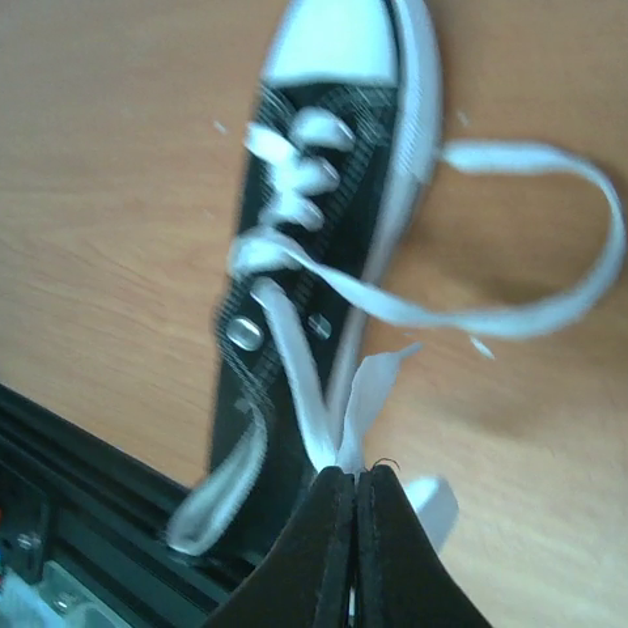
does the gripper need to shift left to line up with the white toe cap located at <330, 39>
Yep.
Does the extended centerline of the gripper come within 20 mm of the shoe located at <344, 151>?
Nope.
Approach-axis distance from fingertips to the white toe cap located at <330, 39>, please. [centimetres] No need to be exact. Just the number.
15
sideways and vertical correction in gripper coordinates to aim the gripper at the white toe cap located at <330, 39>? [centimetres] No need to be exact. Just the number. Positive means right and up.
[-1, 8]
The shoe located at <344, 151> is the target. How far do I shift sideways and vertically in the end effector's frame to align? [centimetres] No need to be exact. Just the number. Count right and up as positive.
[-1, 4]
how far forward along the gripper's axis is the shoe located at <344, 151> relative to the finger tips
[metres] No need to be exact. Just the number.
0.13
